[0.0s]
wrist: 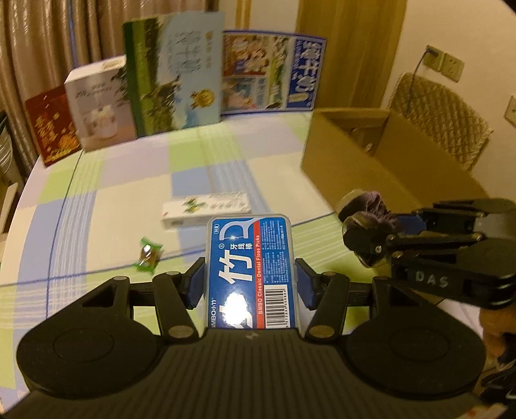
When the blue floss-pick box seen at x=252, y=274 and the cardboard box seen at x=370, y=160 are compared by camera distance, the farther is the cardboard box.
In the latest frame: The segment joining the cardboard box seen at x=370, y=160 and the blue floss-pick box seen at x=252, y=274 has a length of 22.7 cm.
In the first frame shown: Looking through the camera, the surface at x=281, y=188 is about 42.0 cm away.
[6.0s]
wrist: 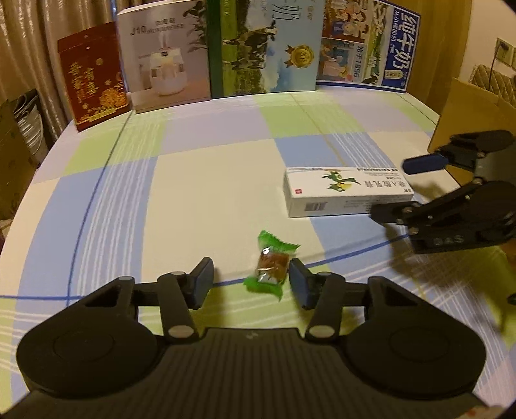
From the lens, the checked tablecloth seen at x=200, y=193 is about 23.0 cm away.
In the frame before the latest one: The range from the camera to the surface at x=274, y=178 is 43.4 cm.
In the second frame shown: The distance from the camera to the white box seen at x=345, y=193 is 19.3 cm.
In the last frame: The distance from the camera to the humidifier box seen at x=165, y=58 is 30.5 cm.
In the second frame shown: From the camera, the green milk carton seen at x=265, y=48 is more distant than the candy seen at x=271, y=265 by 17.6 cm.
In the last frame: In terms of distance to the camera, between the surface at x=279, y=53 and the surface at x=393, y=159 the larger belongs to the surface at x=279, y=53.
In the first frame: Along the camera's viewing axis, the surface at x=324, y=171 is 38.2 cm out.
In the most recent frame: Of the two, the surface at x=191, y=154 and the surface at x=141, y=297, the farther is the surface at x=191, y=154.
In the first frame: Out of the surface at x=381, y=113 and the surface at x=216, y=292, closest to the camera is the surface at x=216, y=292.
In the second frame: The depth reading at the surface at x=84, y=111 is 31.0 cm.
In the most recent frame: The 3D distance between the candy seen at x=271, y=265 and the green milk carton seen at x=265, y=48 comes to 34.9 cm.
